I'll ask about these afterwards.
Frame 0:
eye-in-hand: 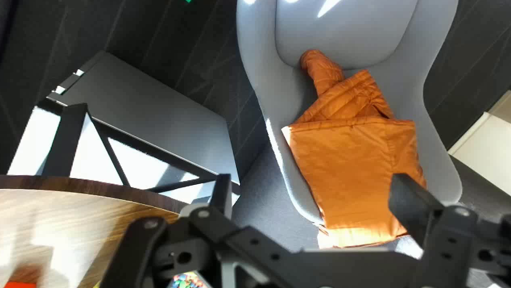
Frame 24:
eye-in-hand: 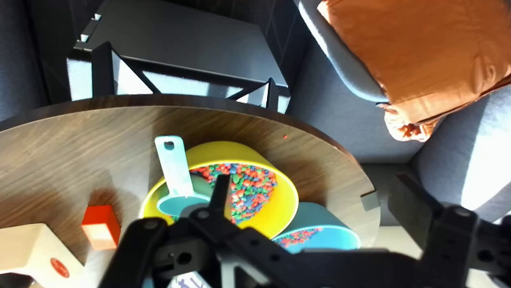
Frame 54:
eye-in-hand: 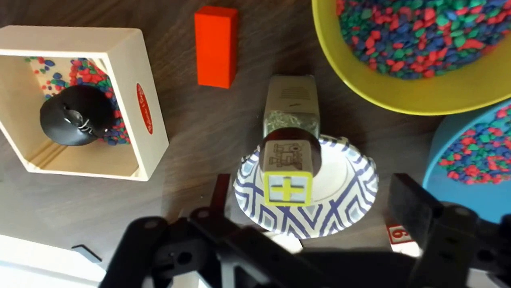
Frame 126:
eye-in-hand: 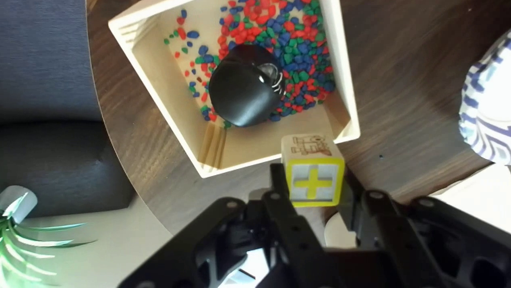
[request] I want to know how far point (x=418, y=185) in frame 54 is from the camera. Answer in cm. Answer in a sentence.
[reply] From the lens, point (x=418, y=185) in frame 54 is about 13.9cm away.
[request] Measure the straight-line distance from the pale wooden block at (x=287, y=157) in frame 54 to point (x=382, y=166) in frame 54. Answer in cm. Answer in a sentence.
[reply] Taking depth into account, the pale wooden block at (x=287, y=157) in frame 54 and point (x=382, y=166) in frame 54 are 19.6cm apart.
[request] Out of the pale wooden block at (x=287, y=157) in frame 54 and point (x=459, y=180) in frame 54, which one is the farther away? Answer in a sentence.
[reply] Measured from the camera, the farther of the pale wooden block at (x=287, y=157) in frame 54 and point (x=459, y=180) in frame 54 is point (x=459, y=180) in frame 54.
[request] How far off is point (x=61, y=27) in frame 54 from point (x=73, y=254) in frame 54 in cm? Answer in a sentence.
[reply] A straight line from point (x=73, y=254) in frame 54 to point (x=61, y=27) in frame 54 would be 42.1cm long.
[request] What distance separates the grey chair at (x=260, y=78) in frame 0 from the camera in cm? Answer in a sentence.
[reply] From where the picture was taken, the grey chair at (x=260, y=78) in frame 0 is about 80.0cm away.
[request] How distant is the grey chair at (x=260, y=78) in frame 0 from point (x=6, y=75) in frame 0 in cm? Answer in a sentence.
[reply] The distance of point (x=6, y=75) in frame 0 from the grey chair at (x=260, y=78) in frame 0 is about 107.9cm.
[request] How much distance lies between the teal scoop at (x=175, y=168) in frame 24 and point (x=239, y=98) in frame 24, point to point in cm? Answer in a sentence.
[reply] The distance of the teal scoop at (x=175, y=168) in frame 24 from point (x=239, y=98) in frame 24 is about 56.6cm.
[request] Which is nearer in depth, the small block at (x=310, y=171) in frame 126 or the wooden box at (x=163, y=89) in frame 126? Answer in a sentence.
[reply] Out of the small block at (x=310, y=171) in frame 126 and the wooden box at (x=163, y=89) in frame 126, closest to the camera is the small block.
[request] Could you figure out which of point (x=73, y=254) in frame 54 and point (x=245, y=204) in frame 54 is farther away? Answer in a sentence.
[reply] Between point (x=73, y=254) in frame 54 and point (x=245, y=204) in frame 54, the object deeper in the scene is point (x=73, y=254) in frame 54.
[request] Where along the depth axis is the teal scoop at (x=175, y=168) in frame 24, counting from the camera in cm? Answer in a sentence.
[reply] From where the picture was taken, the teal scoop at (x=175, y=168) in frame 24 is about 25.9cm away.
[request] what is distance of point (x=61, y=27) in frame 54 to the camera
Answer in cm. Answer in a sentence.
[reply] Point (x=61, y=27) in frame 54 appears at a camera distance of 27.3cm.
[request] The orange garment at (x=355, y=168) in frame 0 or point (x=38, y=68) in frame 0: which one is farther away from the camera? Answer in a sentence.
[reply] Of the orange garment at (x=355, y=168) in frame 0 and point (x=38, y=68) in frame 0, the more remote from the camera is point (x=38, y=68) in frame 0.
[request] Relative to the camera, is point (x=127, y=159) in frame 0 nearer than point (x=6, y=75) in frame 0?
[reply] Yes
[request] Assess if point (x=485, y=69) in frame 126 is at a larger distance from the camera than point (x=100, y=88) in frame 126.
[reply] No
